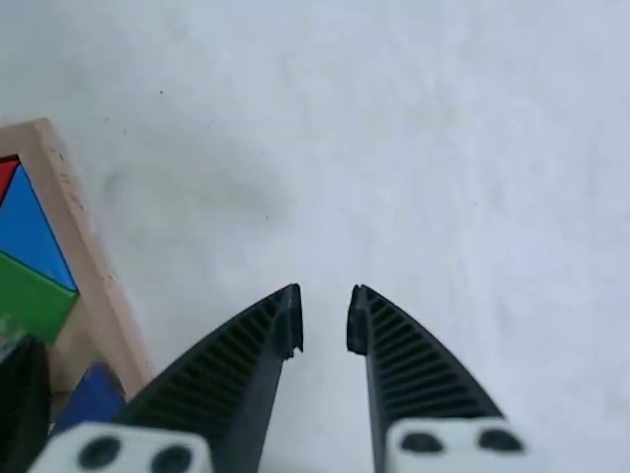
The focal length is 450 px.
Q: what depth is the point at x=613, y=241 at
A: about 15.4 cm
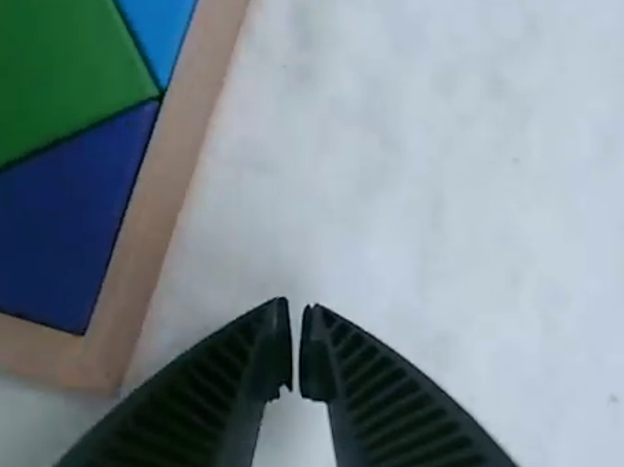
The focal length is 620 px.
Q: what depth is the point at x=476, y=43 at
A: about 13.4 cm
